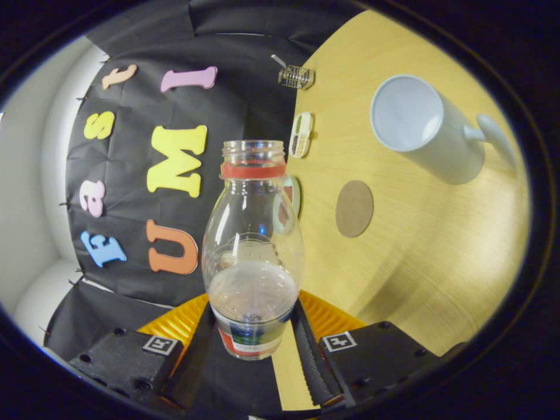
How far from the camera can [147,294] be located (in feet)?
2.96

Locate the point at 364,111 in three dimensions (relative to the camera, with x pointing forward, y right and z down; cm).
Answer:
(28.9, 16.9, -21.0)

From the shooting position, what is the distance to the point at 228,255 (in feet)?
0.28

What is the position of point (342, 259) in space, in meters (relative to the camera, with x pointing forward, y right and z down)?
(0.309, 0.111, 0.095)

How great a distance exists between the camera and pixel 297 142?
0.61 meters

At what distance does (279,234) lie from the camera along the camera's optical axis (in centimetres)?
9.1

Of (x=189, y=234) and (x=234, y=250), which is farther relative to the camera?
(x=189, y=234)

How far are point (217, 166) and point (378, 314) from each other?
0.83 metres

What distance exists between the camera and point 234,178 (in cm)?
8.5

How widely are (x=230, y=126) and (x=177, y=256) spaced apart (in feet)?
2.63

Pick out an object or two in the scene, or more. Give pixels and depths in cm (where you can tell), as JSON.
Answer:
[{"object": "cup", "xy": [416, 125]}, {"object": "coaster", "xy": [354, 208], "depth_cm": 30.8}, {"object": "bench", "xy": [424, 262]}, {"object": "bottle", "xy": [253, 245], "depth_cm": 8.6}]

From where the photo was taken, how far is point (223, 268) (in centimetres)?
8.8

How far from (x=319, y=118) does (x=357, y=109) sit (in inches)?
7.64

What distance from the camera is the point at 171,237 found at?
86.2cm

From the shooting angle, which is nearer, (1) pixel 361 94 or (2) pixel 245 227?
(2) pixel 245 227

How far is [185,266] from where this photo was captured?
89.6cm

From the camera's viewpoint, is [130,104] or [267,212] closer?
[267,212]

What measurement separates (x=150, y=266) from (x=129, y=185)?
0.56 m
